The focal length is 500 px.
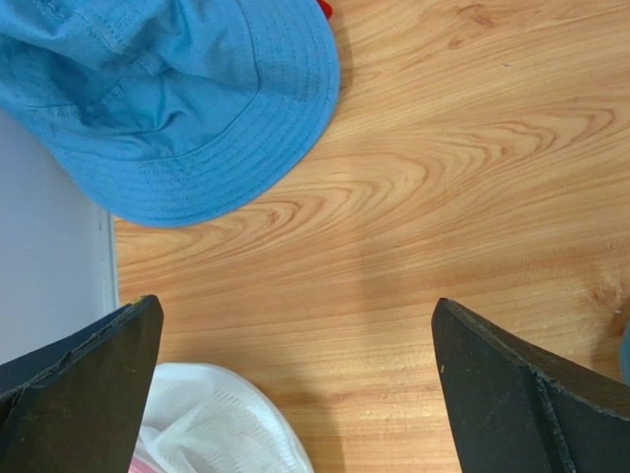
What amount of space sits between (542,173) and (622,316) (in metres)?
0.09

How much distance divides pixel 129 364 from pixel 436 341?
85 mm

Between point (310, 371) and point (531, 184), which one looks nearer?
point (531, 184)

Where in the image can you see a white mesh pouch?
(216, 442)

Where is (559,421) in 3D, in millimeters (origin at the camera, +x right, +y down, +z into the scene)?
(38, 29, 79)

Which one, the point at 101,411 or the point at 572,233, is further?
the point at 572,233

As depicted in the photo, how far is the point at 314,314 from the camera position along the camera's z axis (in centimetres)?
31.8

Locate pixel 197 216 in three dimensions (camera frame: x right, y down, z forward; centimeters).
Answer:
(-8.5, -1.4, 35.8)

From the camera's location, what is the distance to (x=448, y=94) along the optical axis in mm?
305

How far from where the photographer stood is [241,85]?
0.32m

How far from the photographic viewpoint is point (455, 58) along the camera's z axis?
0.31m

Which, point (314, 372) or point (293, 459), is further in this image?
point (314, 372)

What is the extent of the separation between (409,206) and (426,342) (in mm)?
81

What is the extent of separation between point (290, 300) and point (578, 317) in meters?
0.17

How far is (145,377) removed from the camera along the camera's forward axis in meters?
0.13

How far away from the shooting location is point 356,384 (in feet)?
0.99

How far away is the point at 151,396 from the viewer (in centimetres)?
31.7

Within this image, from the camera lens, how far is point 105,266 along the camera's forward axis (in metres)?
0.43

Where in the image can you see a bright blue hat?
(147,83)
